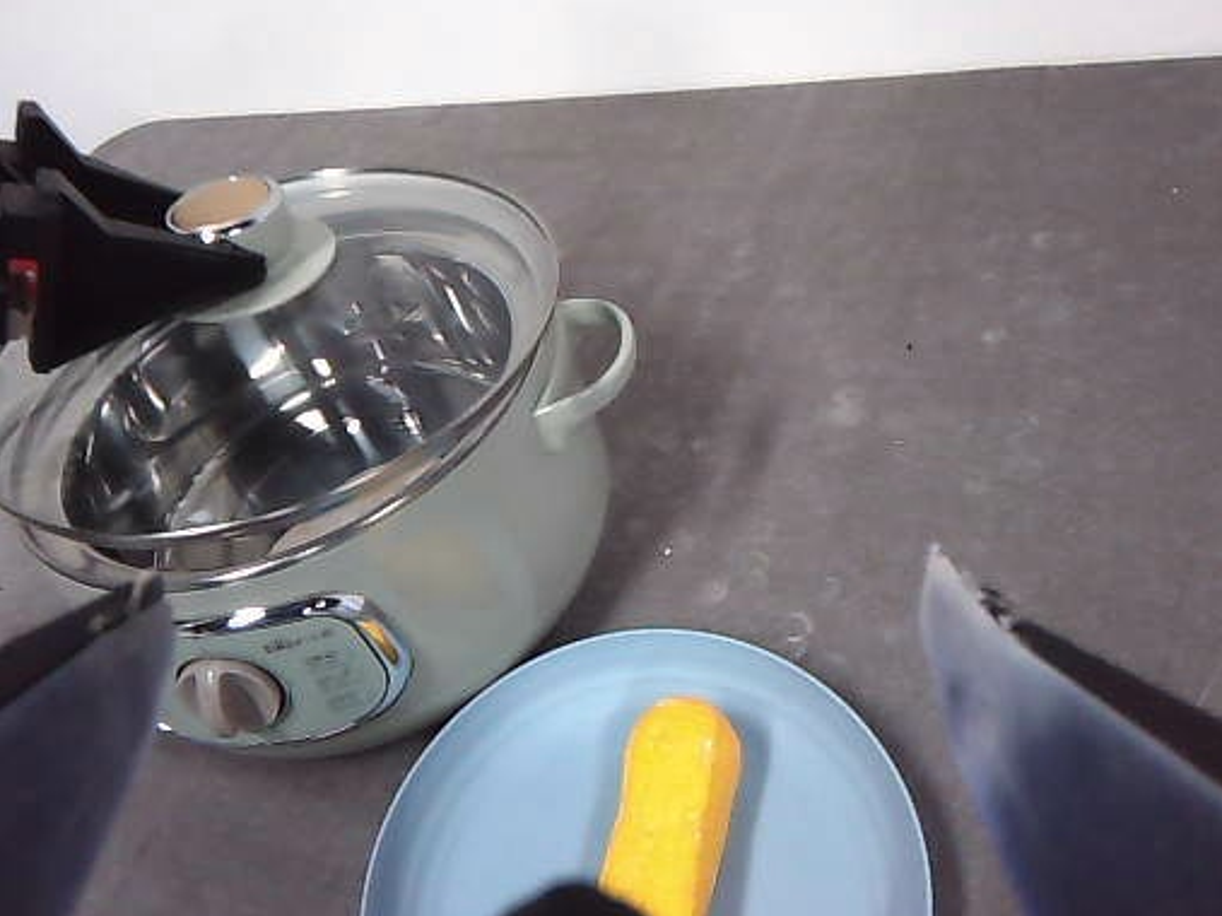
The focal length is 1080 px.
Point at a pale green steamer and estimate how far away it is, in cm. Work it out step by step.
Location: (468, 545)
Opposite edges: (234, 301), (500, 670)
Size in the image = sqrt((500 - 234)**2 + (670 - 301)**2) = 455 px
Physical size ~ 18.9 cm
Depth = focal length * physical size / size in the image = 1080 * 18.9 / 455 = 44.9 cm
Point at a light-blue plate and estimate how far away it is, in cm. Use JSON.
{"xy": [827, 835], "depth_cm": 39.3}
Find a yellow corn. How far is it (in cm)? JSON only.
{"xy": [671, 796], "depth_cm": 38.2}
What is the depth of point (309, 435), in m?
0.561
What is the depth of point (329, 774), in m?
0.468
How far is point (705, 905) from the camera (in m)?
0.368
